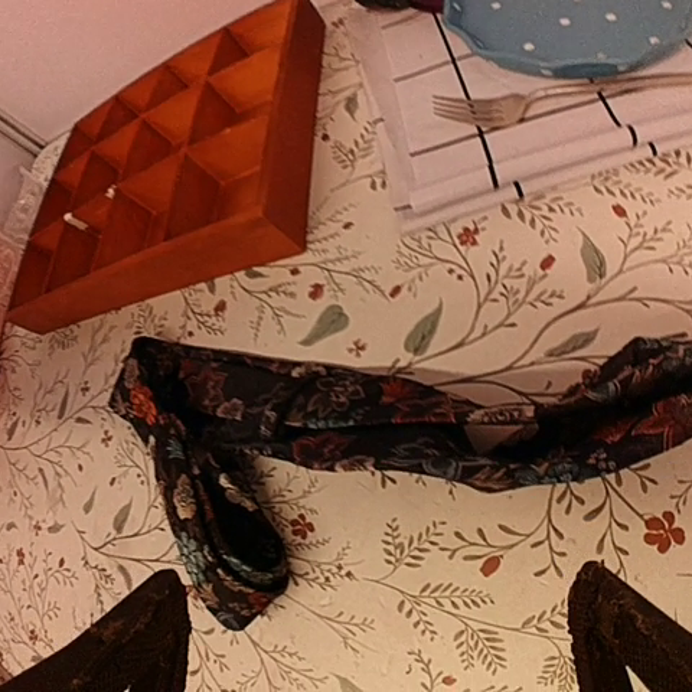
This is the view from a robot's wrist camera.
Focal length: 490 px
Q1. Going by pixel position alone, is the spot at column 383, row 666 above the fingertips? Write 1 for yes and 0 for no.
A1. 0

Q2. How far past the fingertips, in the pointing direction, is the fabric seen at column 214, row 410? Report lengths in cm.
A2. 17.9

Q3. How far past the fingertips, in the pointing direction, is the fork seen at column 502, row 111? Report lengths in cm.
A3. 25.3

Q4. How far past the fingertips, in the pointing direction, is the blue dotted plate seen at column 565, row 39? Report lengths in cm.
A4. 26.9

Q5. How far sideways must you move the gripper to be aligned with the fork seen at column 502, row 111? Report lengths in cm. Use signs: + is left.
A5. -8.3

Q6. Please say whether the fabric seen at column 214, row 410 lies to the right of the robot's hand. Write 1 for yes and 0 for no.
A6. 0

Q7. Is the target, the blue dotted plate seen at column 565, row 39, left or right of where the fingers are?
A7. right

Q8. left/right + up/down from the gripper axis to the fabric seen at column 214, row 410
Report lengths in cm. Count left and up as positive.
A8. 9.6, -7.1

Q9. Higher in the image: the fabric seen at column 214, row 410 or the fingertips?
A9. the fabric seen at column 214, row 410

